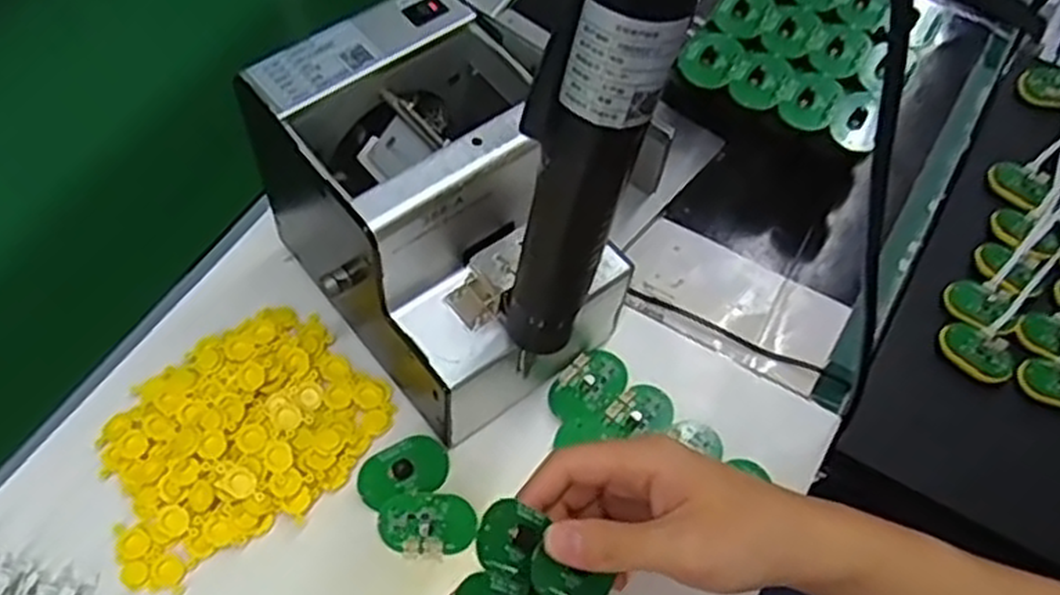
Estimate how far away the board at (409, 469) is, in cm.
47.6
